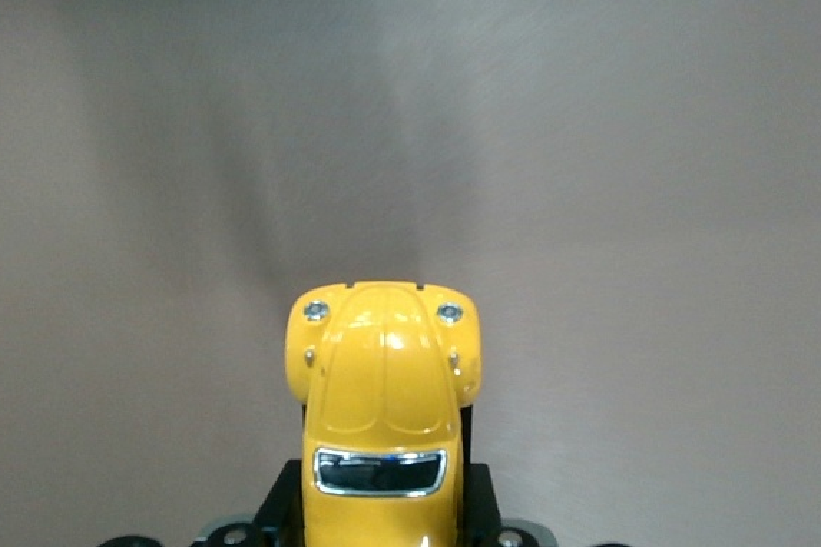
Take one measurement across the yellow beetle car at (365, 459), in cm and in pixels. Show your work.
Actual span: about 3.8 cm
Opposite edges: (303, 459), (463, 459)
Apparent span = 463 - 303 = 160 px
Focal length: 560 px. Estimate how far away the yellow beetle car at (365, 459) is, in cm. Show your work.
Distance = focal length * actual span / apparent span = 560 * 3.8 / 160 = 13.3 cm
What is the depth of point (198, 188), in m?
0.21
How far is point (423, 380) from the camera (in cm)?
12.6
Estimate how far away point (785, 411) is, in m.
0.23
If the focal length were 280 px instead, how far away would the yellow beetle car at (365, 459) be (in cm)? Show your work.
Distance = focal length * actual span / apparent span = 280 * 3.8 / 160 = 6.7 cm
